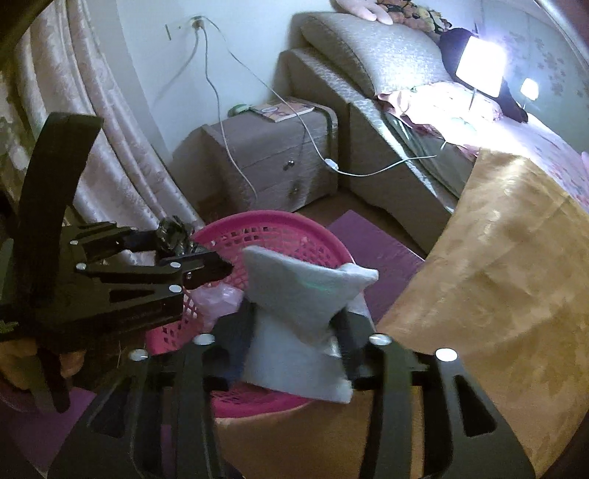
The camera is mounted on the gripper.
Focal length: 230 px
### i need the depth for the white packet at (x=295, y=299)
96 millimetres

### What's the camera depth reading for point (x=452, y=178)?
568 millimetres

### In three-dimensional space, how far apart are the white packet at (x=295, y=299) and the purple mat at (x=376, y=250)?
348 millimetres

